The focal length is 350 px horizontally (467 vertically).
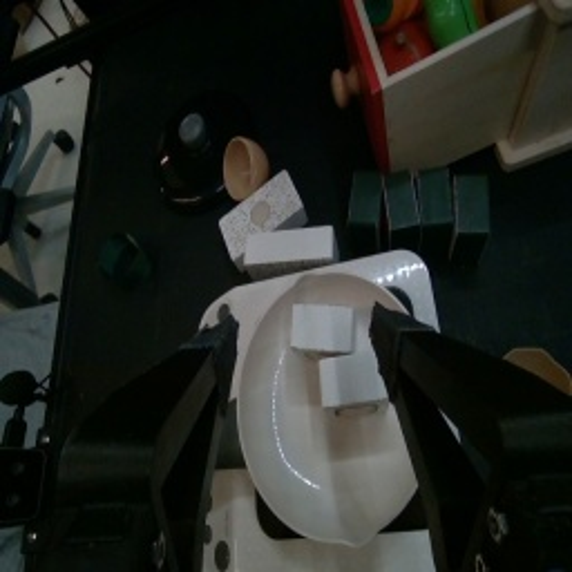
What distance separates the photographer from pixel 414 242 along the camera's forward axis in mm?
310

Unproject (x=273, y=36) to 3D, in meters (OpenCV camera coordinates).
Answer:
(-0.019, -0.255, 0.479)

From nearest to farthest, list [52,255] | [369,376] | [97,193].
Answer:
[369,376] < [97,193] < [52,255]

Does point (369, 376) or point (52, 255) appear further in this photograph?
point (52, 255)

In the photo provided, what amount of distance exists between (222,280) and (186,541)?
32.4cm

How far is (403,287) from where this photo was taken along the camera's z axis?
0.986ft

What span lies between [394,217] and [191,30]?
417 mm

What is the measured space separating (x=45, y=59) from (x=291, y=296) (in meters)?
0.563

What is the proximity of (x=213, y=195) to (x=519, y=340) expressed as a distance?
12.71 inches

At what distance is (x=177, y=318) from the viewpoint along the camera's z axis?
383 mm

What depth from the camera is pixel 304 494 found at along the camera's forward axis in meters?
0.271

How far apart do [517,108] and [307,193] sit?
0.202 m

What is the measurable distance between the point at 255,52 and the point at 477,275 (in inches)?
14.03

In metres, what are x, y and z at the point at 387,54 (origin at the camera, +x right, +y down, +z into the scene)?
(0.097, -0.168, 0.340)

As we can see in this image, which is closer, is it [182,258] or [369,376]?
[369,376]

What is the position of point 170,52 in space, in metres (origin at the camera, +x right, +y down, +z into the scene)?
(-0.177, -0.263, 0.527)

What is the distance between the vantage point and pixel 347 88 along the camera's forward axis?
1.126 ft

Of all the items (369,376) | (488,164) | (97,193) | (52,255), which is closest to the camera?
(369,376)

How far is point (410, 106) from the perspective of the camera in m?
0.276

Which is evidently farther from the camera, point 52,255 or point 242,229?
point 52,255

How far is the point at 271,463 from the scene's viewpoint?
279 mm

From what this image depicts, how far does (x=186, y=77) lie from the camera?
0.500 m

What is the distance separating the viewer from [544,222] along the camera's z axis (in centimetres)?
31.6
